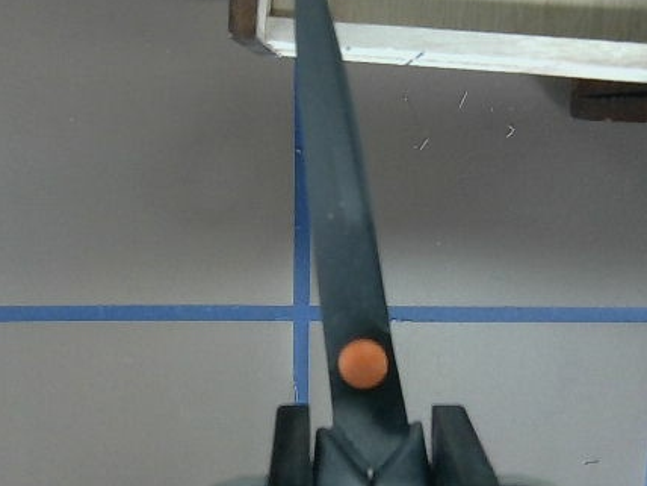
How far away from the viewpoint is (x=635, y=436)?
1.504 ft

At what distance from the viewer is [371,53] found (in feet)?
0.952

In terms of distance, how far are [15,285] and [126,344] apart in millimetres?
74

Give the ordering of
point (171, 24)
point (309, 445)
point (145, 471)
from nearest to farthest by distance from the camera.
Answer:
point (309, 445) → point (171, 24) → point (145, 471)

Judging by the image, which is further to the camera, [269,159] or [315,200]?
[269,159]

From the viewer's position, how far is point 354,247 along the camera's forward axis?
0.144 m

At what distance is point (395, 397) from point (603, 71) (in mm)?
183

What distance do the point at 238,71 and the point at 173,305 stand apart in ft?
0.473

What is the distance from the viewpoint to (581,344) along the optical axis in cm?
44.6

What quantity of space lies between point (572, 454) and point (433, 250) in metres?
0.166

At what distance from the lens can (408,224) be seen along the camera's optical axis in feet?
1.399

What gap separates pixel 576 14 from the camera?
293mm

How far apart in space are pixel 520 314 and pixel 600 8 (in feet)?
0.672

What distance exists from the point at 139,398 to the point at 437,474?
0.319 metres

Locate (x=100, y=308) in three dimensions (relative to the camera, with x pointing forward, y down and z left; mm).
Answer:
(421, 39, 135)

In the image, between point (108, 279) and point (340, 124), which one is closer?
point (340, 124)

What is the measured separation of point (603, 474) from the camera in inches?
18.15

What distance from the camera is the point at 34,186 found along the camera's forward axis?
408mm

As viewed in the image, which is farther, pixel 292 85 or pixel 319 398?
pixel 319 398

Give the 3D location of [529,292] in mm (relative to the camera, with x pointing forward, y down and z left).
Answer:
(438, 31, -129)

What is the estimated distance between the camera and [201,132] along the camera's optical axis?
0.409 m

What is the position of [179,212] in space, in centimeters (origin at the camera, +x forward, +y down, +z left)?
(41.6, -1.8, 8.6)

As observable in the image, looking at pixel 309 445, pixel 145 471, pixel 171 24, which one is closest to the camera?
pixel 309 445
